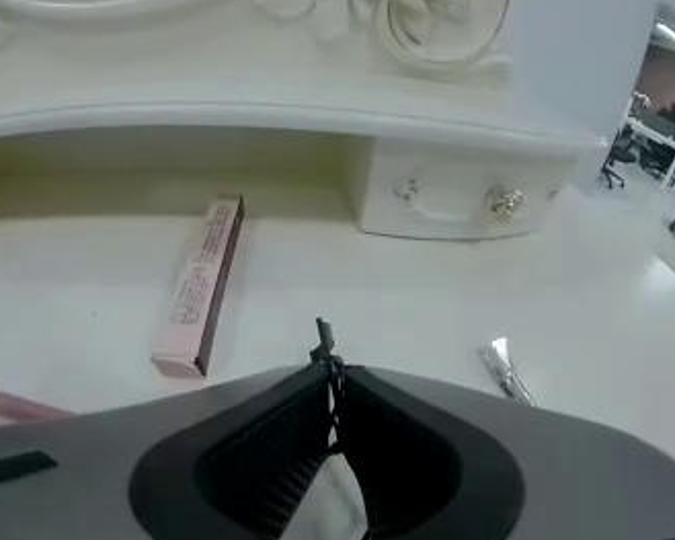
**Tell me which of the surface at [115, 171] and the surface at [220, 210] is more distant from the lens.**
The surface at [115, 171]

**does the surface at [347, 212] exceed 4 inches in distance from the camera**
Yes

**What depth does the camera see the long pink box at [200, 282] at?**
5.8 inches

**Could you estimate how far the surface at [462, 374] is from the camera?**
5.7 inches

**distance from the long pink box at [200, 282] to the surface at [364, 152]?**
4.9 inches

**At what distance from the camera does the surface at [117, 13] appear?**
6.2 inches

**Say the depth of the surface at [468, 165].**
6.9 inches

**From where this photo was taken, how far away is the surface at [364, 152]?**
7.4 inches

